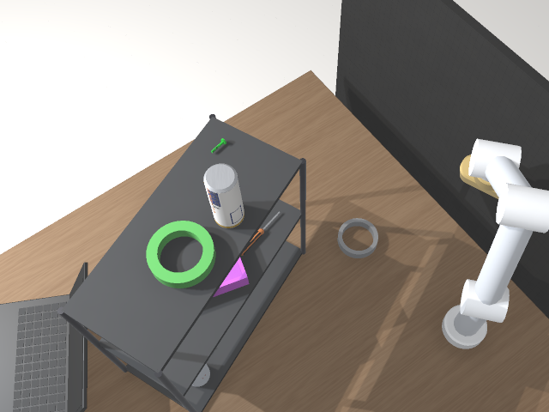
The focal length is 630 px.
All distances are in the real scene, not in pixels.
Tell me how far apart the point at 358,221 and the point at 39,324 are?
2.549 ft

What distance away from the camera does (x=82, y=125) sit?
2.52 m

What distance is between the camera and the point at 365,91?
1.78 metres

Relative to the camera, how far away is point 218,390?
136.0 cm

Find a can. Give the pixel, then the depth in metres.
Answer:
(224, 195), 0.970 metres

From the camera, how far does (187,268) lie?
3.437 feet

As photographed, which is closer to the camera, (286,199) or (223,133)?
(223,133)

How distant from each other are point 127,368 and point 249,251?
1.292ft

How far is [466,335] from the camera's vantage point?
1.35 metres

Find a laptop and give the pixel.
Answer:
(42,356)

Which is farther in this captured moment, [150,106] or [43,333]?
[150,106]

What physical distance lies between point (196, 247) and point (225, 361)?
414 millimetres

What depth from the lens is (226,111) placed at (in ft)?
8.29

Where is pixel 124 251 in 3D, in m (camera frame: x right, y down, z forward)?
(-0.255, 0.077, 1.067)

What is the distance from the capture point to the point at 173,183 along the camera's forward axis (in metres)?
1.12

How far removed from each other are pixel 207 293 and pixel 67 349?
0.55 metres

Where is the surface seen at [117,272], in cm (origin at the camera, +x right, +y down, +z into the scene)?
(-26.2, 11.1, 105.0)

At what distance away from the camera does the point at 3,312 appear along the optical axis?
4.766ft

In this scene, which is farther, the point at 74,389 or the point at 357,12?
the point at 357,12
